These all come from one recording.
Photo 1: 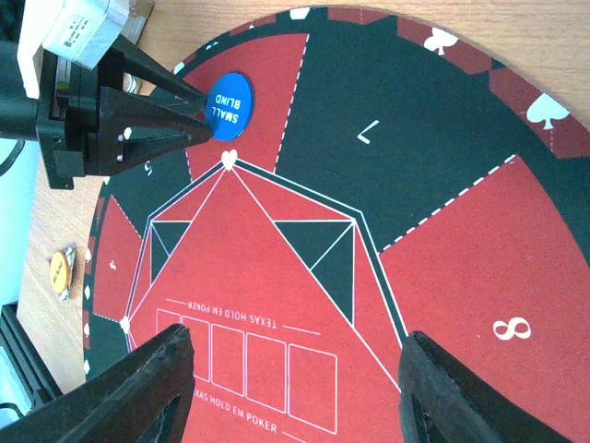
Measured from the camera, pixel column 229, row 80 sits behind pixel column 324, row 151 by 48 millimetres.
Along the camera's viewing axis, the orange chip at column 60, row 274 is 425 millimetres out.
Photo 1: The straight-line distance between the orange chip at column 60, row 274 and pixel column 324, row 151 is 379 millimetres.
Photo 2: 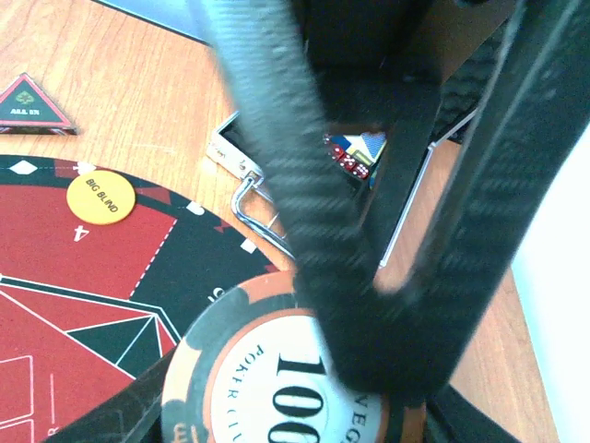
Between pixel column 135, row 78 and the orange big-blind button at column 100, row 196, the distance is 143 millimetres.
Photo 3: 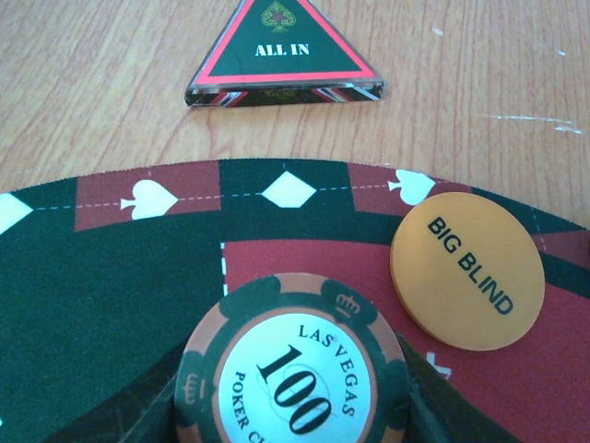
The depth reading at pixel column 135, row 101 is 121 millimetres.
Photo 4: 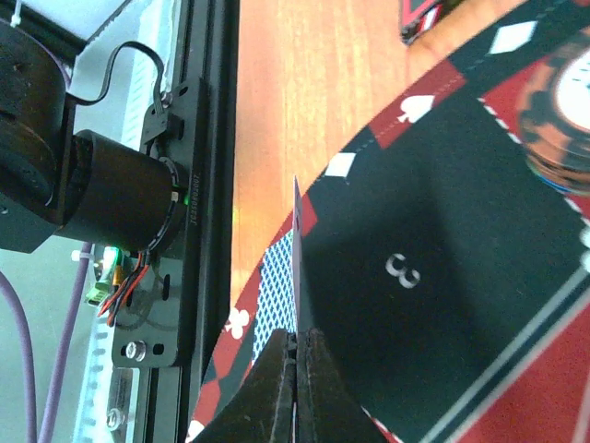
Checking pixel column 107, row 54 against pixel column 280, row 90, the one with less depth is pixel column 280, row 90.
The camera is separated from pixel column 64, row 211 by 185 millimetres.
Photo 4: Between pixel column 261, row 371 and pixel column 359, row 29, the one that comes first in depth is pixel column 261, row 371.
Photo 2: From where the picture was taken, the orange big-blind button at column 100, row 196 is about 288 millimetres away.
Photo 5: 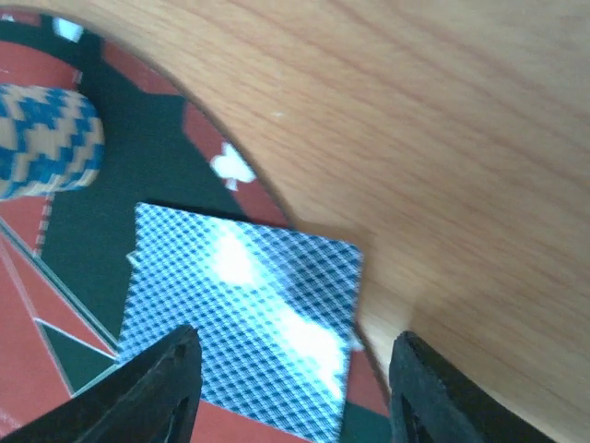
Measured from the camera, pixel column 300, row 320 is 109 millimetres away.
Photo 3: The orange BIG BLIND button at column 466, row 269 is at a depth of 109 millimetres.
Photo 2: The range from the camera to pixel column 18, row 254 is 250 millimetres.
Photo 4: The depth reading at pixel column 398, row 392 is 130 millimetres.
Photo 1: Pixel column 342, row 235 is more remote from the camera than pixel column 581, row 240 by 66 millimetres.
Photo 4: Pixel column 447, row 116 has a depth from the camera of 146 millimetres.
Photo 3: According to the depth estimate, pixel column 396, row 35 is 143 millimetres from the camera.
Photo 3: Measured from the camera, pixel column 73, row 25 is 127 millimetres away.
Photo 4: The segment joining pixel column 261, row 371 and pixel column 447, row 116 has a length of 125 millimetres.
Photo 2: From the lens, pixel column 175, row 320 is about 274 millimetres away.
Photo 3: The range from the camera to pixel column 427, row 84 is 137 millimetres.
